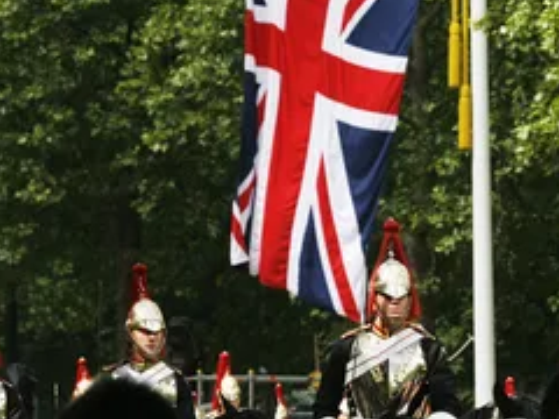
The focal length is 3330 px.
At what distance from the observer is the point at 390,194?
42491 millimetres

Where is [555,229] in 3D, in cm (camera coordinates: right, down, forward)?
(351, 25, 4241)

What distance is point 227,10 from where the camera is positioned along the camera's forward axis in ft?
141

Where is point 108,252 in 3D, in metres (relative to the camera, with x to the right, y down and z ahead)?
(-2.47, 0.62, 48.08)

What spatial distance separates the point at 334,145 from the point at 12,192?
25451 millimetres

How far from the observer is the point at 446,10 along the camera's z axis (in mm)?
43301

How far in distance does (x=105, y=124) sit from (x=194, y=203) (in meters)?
1.88

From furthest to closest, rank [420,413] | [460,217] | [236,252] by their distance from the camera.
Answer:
[460,217], [236,252], [420,413]

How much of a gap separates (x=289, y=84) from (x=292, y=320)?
94.9ft

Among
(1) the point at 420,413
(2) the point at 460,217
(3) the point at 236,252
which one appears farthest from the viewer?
(2) the point at 460,217

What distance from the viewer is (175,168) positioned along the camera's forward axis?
150 feet

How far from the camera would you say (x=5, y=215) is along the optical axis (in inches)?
1812

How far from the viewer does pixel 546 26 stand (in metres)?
31.6

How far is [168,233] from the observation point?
47326 mm

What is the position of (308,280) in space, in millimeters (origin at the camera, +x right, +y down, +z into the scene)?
(174, 424, 19889)

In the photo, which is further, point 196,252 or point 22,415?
point 196,252

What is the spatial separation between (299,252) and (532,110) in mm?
14627

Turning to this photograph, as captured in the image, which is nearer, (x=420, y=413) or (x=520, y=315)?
(x=420, y=413)

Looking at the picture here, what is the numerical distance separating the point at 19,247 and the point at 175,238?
2.70 metres

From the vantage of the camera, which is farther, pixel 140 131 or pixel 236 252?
pixel 140 131

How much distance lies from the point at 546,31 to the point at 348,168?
11.9m

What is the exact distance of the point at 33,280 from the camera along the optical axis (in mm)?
49215

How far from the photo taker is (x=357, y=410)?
51.5 ft
